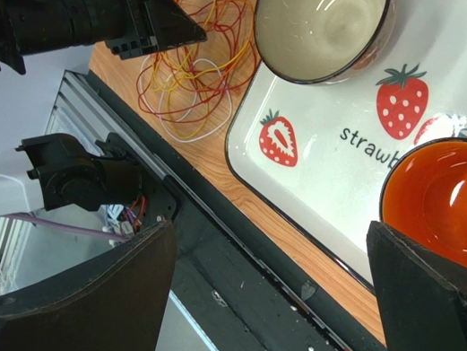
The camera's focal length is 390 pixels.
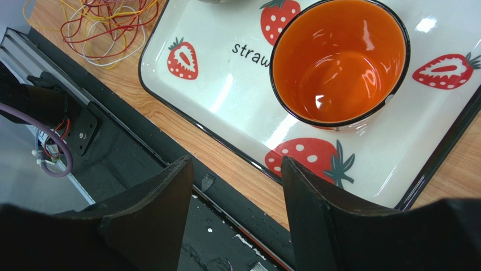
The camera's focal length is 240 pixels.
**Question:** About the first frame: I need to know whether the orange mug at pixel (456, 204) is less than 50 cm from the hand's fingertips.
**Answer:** Yep.

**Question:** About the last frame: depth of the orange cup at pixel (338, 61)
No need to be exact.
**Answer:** Somewhere near 23 cm.

